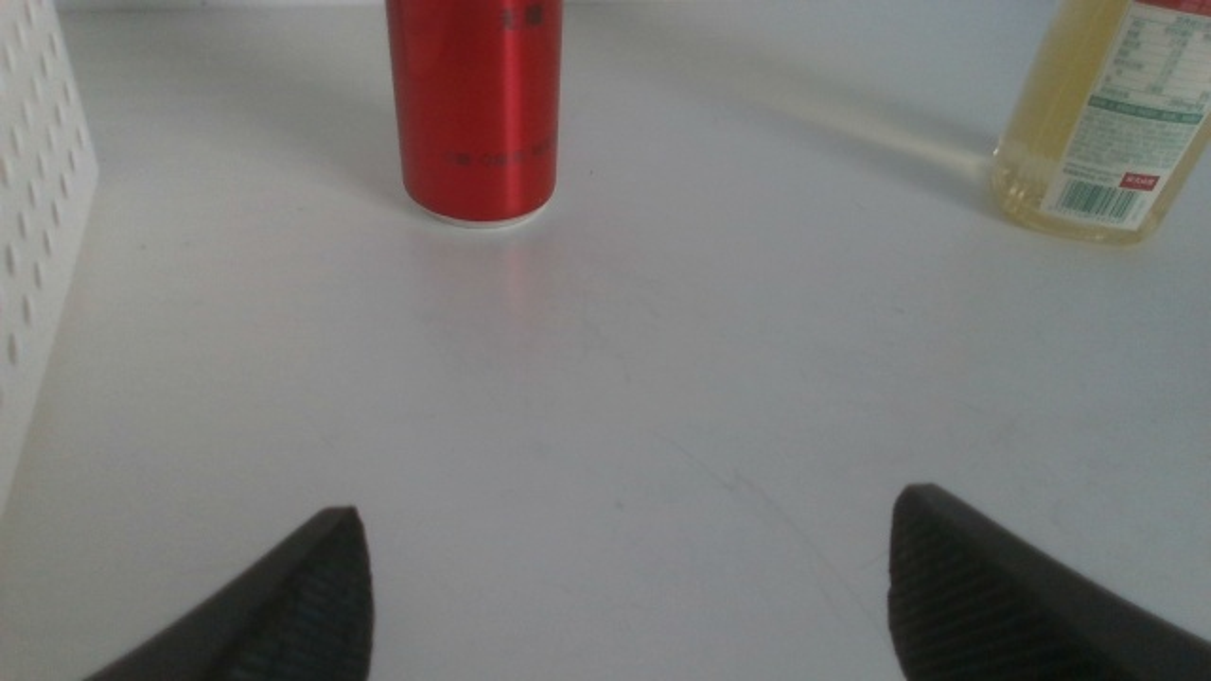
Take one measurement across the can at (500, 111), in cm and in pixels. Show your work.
Actual size ~ 5.7 cm
Opposite edges: (396, 111), (559, 111)
Apparent size = 559 - 396 = 163 px
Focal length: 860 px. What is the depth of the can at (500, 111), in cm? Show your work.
Depth = focal length * actual size / apparent size = 860 * 5.7 / 163 = 30.1 cm
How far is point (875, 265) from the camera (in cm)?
32.5
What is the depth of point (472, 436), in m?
0.24
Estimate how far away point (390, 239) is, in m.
0.31
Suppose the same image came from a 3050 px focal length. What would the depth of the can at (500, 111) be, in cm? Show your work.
Depth = focal length * actual size / apparent size = 3050 * 5.7 / 163 = 106.7 cm
